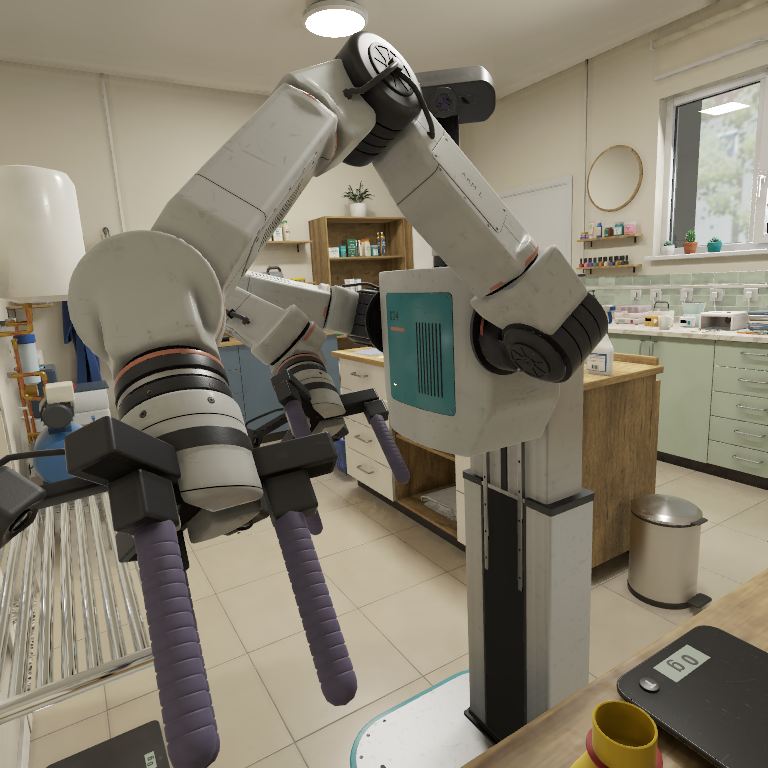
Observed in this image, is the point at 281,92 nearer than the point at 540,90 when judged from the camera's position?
Yes

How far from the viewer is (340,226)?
504.0 cm

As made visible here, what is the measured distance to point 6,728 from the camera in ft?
4.494

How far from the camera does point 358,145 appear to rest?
592 mm

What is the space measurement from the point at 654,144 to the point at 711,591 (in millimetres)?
3091

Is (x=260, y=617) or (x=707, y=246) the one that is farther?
(x=707, y=246)

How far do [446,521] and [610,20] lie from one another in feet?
11.171

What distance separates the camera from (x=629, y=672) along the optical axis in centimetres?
52.9

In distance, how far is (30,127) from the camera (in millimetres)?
3732

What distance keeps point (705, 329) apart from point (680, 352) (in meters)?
0.216

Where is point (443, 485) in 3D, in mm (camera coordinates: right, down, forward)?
(342, 584, 3058)

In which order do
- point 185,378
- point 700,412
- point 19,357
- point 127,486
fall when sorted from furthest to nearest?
point 700,412 → point 19,357 → point 185,378 → point 127,486

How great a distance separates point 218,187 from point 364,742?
1274 mm

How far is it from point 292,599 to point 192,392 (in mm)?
2157

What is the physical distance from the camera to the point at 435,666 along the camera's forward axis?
1.798 metres

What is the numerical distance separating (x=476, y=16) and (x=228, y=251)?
3.782 m

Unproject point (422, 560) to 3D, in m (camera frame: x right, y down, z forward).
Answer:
(0.179, 0.822, 2.474)

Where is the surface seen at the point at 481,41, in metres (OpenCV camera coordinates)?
(0.681, -2.391, 3.708)

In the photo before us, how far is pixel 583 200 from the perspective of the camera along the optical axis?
14.194 feet

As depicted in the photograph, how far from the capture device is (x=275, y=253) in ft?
15.631

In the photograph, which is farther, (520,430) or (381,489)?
(381,489)

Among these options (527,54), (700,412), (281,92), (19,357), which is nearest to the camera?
(281,92)

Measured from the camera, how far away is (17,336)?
9.202ft
